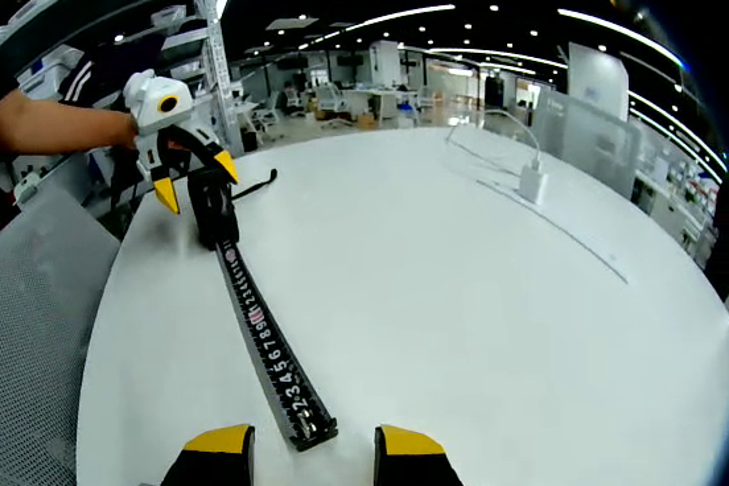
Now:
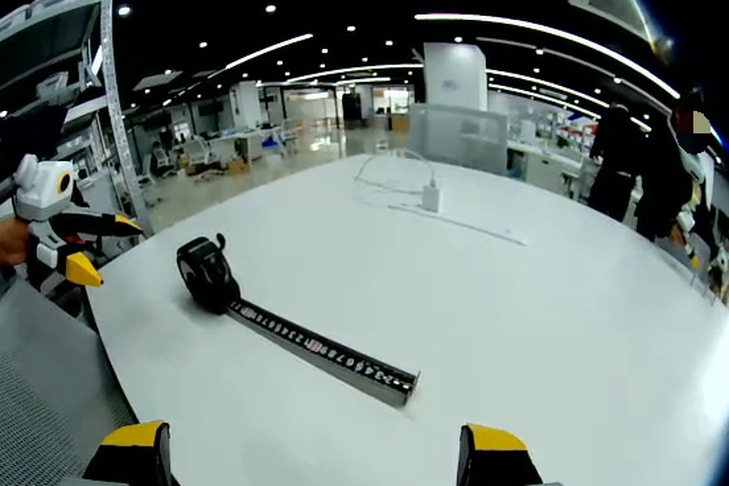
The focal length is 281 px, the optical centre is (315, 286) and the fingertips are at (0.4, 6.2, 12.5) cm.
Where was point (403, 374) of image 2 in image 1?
[321, 408]
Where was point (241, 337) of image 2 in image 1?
[208, 279]
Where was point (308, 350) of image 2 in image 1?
[246, 319]
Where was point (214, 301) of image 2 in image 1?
[207, 233]
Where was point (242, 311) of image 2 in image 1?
[227, 251]
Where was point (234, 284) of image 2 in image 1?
[233, 220]
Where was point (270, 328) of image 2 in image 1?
[235, 278]
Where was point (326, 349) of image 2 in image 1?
[264, 325]
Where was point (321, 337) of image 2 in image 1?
[267, 308]
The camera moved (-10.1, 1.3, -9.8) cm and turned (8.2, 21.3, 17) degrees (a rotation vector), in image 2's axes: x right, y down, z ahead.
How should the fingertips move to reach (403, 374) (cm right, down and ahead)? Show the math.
Match in image 1: (321, 408)
Lens distortion: small
Corrected for the turn = (321, 408) rotated by (-8.2, -21.3, -17) degrees = (258, 474)
Parallax in x = 258 - 403 = -145 px
Pixels from centre = 258 - 315 = -57 px
Depth = (focal length * move right - pixels from centre * move ahead) / parallax = (281 * (-10.1) - (-57) * (-9.8)) / (-145) = (-2838.1 - 558.6) / (-145) = -3396.7 / (-145) = 23.4 cm
Right of the camera ≈ 7.8 cm
Down from the camera ≈ 7.8 cm
Offset = (right, down, depth) - fingertips = (7.8, 7.8, 23.4) - (0.4, 6.2, 12.5) = (7.4, 1.6, 10.9) cm
Between the fingers? no
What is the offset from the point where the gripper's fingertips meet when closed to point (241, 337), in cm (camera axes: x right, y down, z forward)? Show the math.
Match in image 1: (208, 279)
Lens distortion: small
Corrected for the turn = (208, 279) rotated by (-8.2, -21.3, -17) degrees = (69, 382)
Parallax in x = 69 - 241 = -172 px
Pixels from centre = 69 - 315 = -246 px
Depth = (focal length * move right - pixels from centre * move ahead) / parallax = (281 * (-10.1) - (-246) * (-9.8)) / (-172) = (-2838.1 - 2410.8) / (-172) = -5248.9 / (-172) = 30.5 cm
Right of the camera ≈ -8.4 cm
Down from the camera ≈ 5.7 cm
Offset = (right, down, depth) - fingertips = (-8.4, 5.7, 30.5) - (0.4, 6.2, 12.5) = (-8.8, -0.5, 18.0) cm
Between the fingers? no
